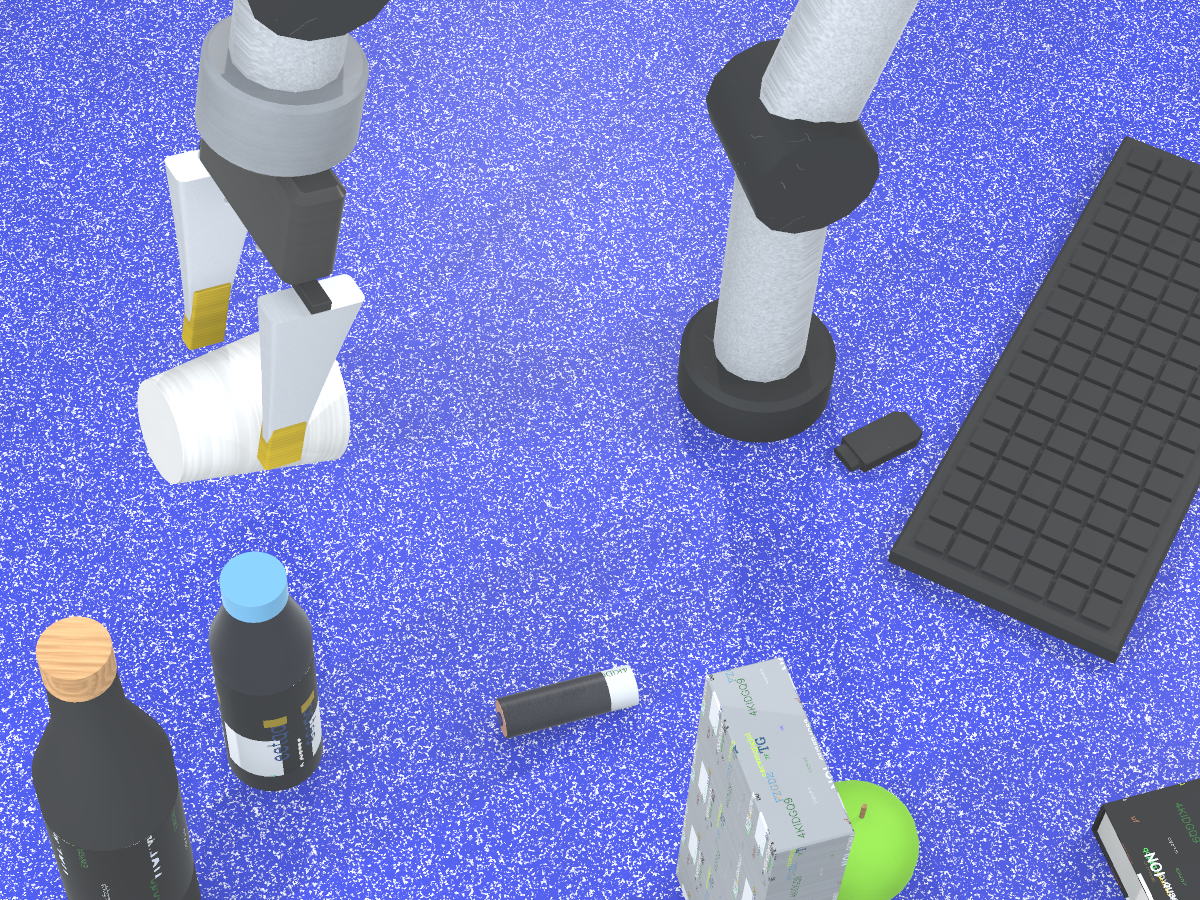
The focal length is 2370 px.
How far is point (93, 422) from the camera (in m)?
1.30
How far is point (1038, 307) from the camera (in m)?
1.37
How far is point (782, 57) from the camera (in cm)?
113.5
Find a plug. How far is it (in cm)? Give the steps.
Position in the image: (878, 442)
Endpoints: (841, 460), (915, 423)
Apparent size = √((915 − 841)² + (460 − 423)²) = 83 px
Physical size ≈ 4.8 cm
Distance = focal length × physical size / apparent size = 2370 × 4.8 / 83 = 137.1 cm
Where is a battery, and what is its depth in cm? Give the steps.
Position in the image: (567, 701)
Endpoints: (498, 719), (636, 683)
Apparent size = √((636 − 498)² + (719 − 683)²) = 143 px
Physical size ≈ 7.2 cm
Distance = focal length × physical size / apparent size = 2370 × 7.2 / 143 = 119.3 cm
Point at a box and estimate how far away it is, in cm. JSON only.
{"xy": [760, 796], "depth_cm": 97.1}
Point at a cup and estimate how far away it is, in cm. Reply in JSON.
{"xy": [225, 416], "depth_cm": 117.9}
